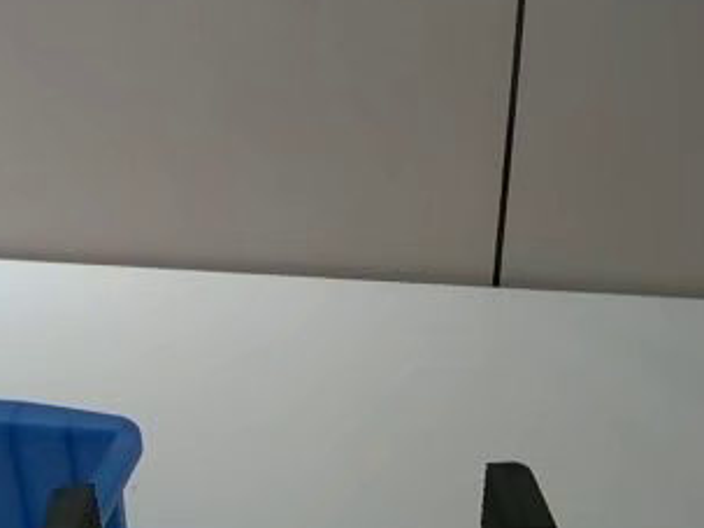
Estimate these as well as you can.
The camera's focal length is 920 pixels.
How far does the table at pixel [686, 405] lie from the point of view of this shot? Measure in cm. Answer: Roughly 47.9 cm from the viewpoint.
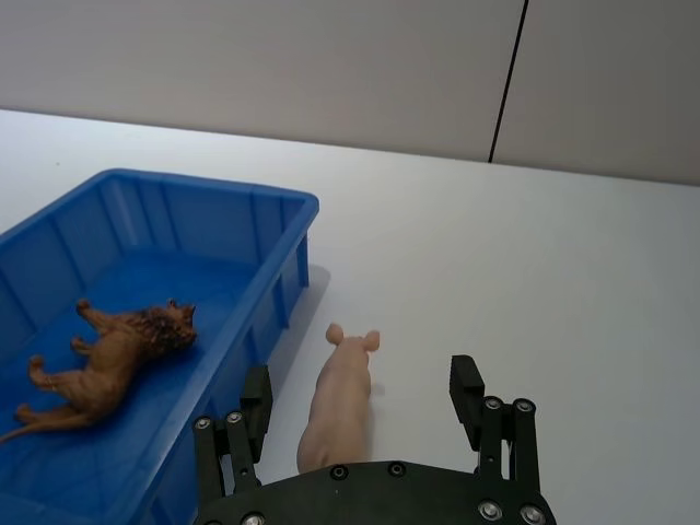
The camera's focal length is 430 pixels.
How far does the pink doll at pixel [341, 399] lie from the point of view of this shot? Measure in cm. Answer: Roughly 20.4 cm from the viewpoint.
